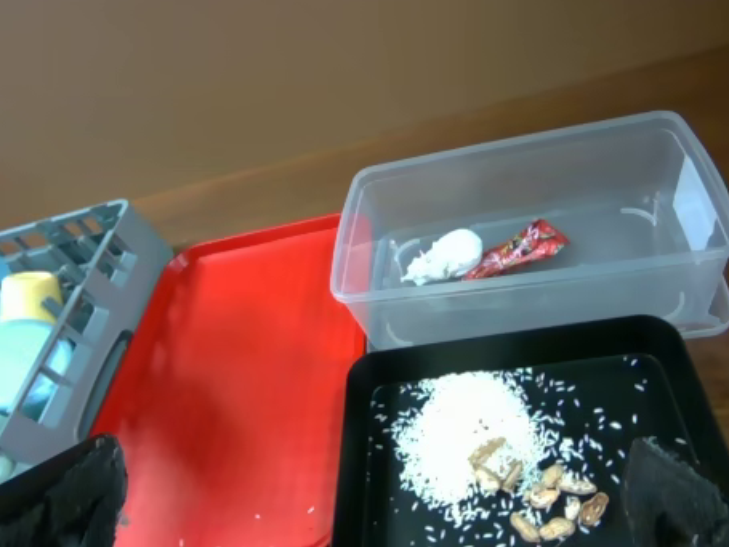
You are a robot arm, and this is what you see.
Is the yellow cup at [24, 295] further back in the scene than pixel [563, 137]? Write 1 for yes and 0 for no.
1

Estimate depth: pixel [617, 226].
~51.6 centimetres.

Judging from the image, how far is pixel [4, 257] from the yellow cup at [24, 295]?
~23.0 centimetres.

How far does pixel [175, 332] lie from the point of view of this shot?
~63.2 centimetres.

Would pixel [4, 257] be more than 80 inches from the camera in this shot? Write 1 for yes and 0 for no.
0

